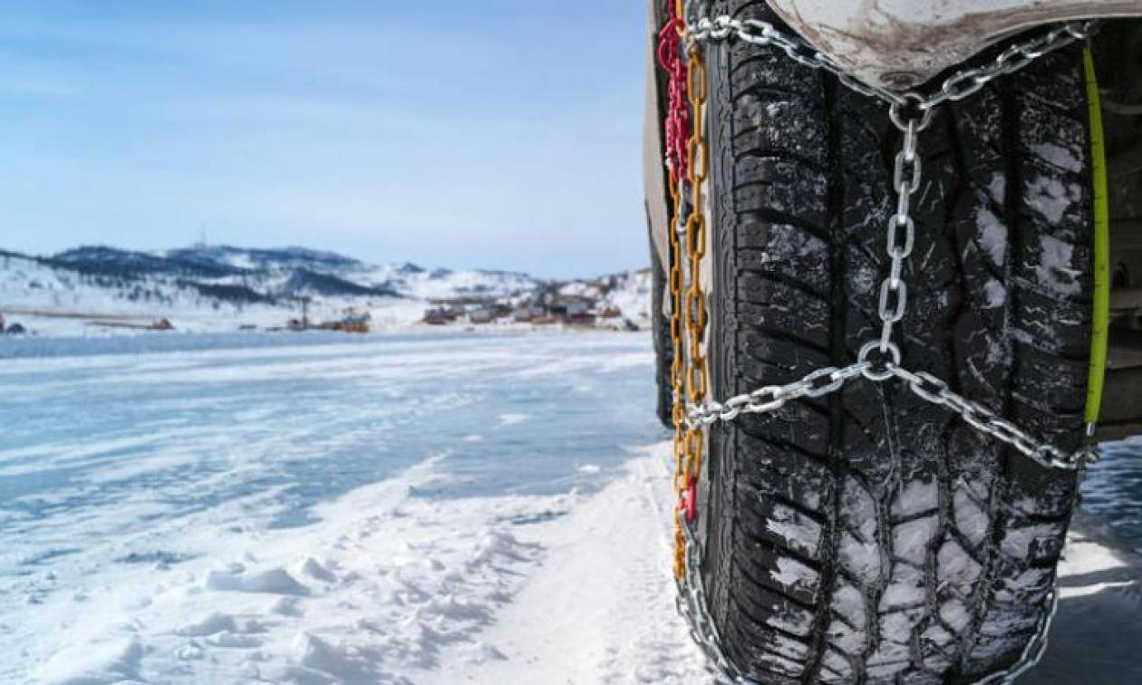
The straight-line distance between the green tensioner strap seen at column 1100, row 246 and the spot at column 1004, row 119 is 11.2 cm.
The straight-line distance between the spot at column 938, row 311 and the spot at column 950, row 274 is 2.5 cm.
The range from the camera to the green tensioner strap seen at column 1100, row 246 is 64.7 cm.
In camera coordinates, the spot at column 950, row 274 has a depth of 62.8 cm.
